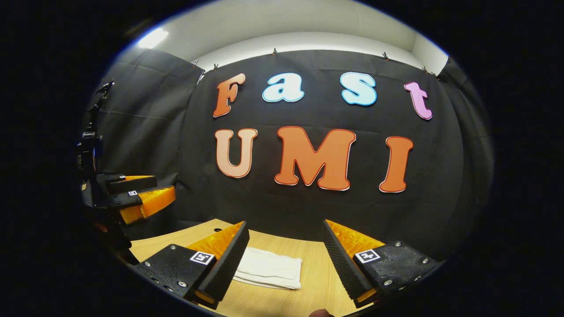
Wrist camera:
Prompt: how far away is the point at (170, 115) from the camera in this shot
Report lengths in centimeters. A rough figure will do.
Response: 71cm

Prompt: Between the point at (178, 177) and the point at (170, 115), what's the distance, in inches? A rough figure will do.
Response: 20in

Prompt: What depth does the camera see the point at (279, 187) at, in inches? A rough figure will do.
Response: 26in

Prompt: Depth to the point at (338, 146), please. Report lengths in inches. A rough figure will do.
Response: 22in

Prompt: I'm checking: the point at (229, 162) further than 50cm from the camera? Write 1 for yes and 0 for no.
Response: 1

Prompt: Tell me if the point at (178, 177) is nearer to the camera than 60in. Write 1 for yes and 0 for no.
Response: 1

